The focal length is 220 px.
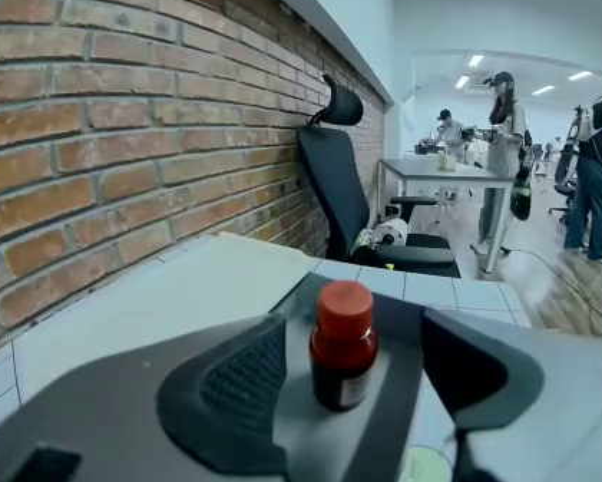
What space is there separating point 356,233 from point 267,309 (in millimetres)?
800

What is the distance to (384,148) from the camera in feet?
7.58

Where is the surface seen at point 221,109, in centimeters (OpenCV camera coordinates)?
(-21.3, -31.7, 48.4)

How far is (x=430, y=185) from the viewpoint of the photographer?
1128mm

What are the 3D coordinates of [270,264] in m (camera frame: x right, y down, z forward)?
(-0.031, 0.024, 0.227)

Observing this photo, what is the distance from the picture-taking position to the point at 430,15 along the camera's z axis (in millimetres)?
1334

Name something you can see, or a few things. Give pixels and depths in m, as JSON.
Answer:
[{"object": "small bottle", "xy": [344, 347], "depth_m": 0.116}]

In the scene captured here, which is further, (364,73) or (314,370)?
(364,73)

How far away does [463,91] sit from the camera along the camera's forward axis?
275.2cm

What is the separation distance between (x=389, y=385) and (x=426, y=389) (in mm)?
32

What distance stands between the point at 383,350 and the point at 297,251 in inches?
4.99

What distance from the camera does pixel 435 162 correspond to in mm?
1655

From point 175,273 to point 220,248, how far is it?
5.8cm

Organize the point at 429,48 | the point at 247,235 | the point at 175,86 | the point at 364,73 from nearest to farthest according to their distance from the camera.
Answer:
the point at 175,86 → the point at 247,235 → the point at 364,73 → the point at 429,48

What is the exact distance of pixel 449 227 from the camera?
2.14 m

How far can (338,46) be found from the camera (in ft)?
2.59

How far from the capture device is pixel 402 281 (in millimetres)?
284

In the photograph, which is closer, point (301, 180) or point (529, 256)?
point (301, 180)
